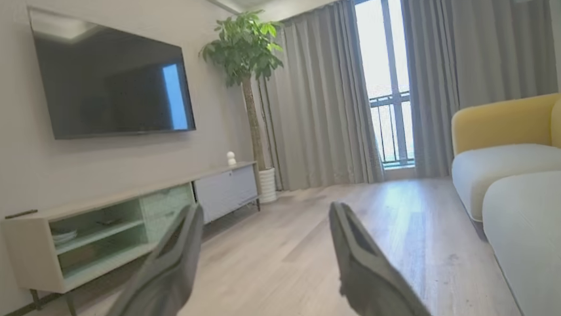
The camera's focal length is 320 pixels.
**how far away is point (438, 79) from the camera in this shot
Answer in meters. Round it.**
3.42 meters

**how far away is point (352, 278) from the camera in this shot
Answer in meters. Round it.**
0.08 meters

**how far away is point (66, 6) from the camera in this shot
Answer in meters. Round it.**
2.01 meters

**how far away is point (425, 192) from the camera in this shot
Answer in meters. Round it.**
2.84 meters

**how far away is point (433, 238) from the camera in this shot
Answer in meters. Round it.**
1.77 meters

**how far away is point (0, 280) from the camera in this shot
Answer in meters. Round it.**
1.45 meters

